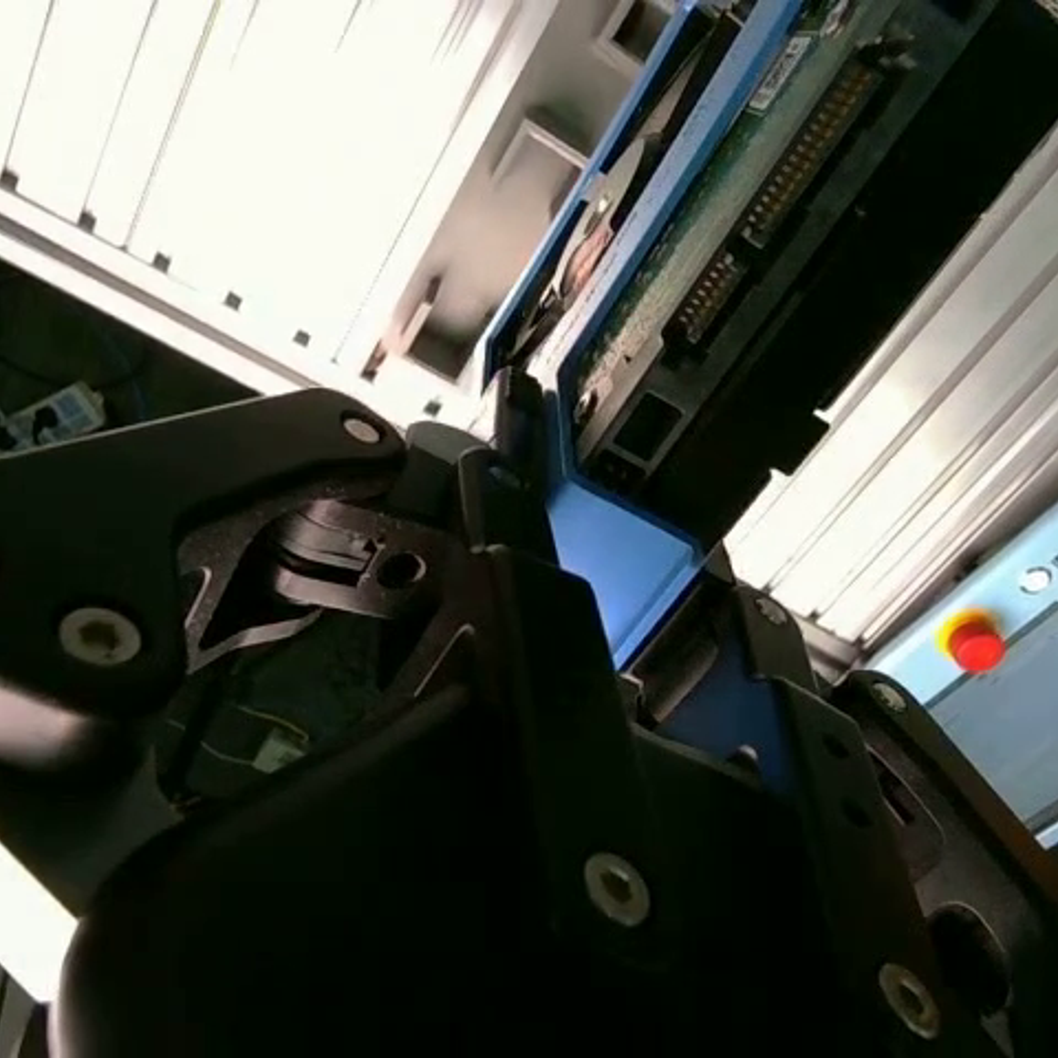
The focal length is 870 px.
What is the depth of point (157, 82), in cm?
40.9
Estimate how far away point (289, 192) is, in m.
0.434
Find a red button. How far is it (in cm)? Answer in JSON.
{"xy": [973, 644], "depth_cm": 50.9}
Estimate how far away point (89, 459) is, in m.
0.084
